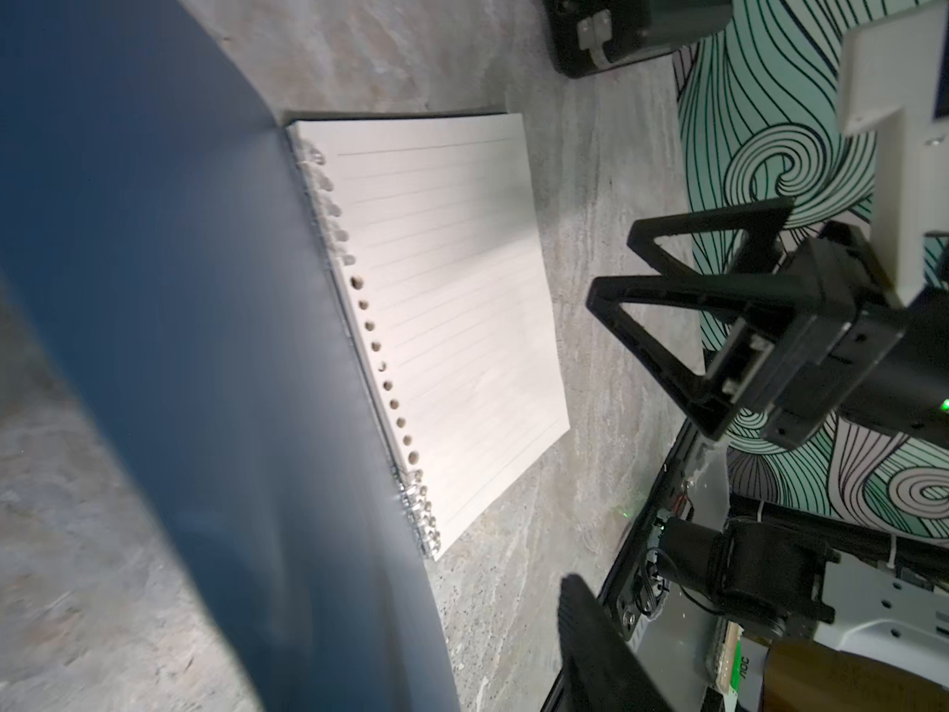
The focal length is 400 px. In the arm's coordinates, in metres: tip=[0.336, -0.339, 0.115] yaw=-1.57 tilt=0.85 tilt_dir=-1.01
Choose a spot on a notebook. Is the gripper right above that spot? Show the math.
Notebook: at (418, 188)
Going straight down, the gripper lands at: (301, 477)
Error right in the picture: about 0.060 m
Error up in the picture: about 0.127 m
Picture right, in the arm's axes = (cos(yaw), sin(yaw)) = (cos(-1.57), sin(-1.57)) = (0.001, -1.000)
Picture up, in the arm's axes = (-sin(yaw), cos(yaw)) = (1.000, 0.001)
Move = error right * picture right + error up * picture up = 0.060 * (0.001, -1.000) + 0.127 * (1.000, 0.001) = (0.127, -0.060) m
Goal = tip + move = (0.336, -0.339) + (0.127, -0.060) = (0.463, -0.399) m
Length of the move = sqrt(0.127^2 + (-0.060)^2) = 0.140 m
Lined up (within 0.02 m)? 0.140 >= 0.02, so no
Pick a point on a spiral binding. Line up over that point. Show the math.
Spiral binding: at (311, 159)
Going straight down, the gripper lands at: (301, 477)
Error right in the picture: about 0.005 m
Error up in the picture: about 0.125 m
Picture right, in the arm's axes = (cos(yaw), sin(yaw)) = (cos(-1.57), sin(-1.57)) = (0.001, -1.000)
Picture up, in the arm's axes = (-sin(yaw), cos(yaw)) = (1.000, 0.001)
Move = error right * picture right + error up * picture up = 0.005 * (0.001, -1.000) + 0.125 * (1.000, 0.001) = (0.125, -0.005) m
Goal = tip + move = (0.336, -0.339) + (0.125, -0.005) = (0.461, -0.344) m
Length of the move = sqrt(0.125^2 + (-0.005)^2) = 0.125 m
Lined up already (within 0.02 m)? 0.125 >= 0.02, so no
